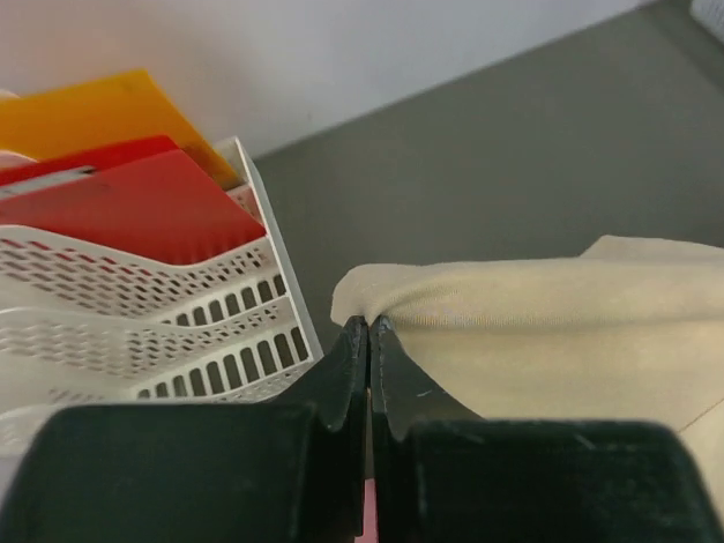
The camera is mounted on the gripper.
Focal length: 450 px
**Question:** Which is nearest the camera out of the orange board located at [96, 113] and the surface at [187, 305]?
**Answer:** the orange board located at [96, 113]

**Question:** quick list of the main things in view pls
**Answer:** gripper fingers, beige cloth, white slotted basket, red and orange-yellow flat items, grey surface

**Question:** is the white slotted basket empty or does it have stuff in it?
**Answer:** It has stuff in it, including flat red and orange-yellow items.

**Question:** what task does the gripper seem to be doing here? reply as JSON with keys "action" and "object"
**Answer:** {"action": "handling or folding", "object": "beige cloth"}

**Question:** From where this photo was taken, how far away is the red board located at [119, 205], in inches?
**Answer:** 15.7 inches

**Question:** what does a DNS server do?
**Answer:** It translates domain names into IP addresses so computers can find each other.

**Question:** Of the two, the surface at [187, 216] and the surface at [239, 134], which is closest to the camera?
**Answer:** the surface at [187, 216]

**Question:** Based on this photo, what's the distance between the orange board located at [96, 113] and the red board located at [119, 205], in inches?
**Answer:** 3.3 inches

